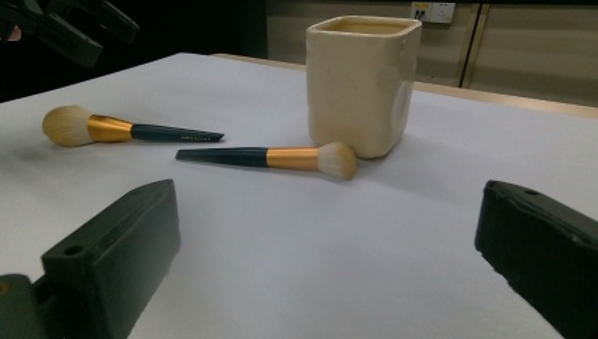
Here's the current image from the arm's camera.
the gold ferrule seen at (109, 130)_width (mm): 26
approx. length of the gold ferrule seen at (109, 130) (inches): 1.7
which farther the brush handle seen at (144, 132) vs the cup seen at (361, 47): brush handle
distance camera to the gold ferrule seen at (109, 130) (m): 0.324
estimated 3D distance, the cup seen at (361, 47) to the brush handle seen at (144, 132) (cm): 23.7
